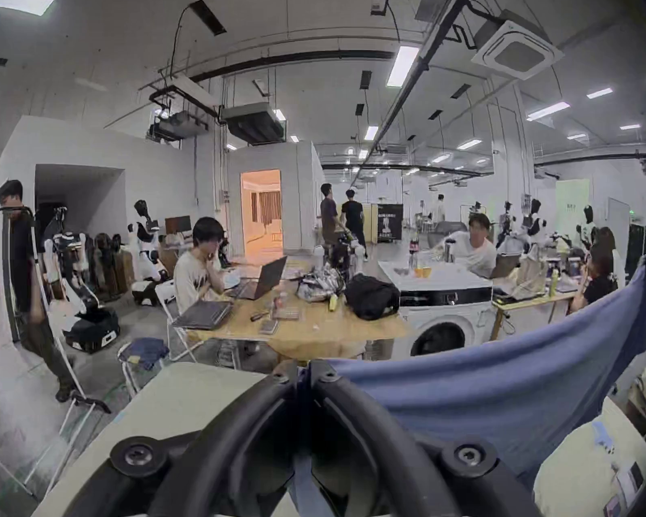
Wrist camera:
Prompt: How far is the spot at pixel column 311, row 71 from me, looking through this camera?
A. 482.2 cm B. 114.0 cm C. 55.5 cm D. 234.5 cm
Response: A

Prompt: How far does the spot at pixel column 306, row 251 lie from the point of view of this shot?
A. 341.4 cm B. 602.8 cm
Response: B

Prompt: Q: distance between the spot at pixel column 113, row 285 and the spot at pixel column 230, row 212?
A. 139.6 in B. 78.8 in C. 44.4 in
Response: A

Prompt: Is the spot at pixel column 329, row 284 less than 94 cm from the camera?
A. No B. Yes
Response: A

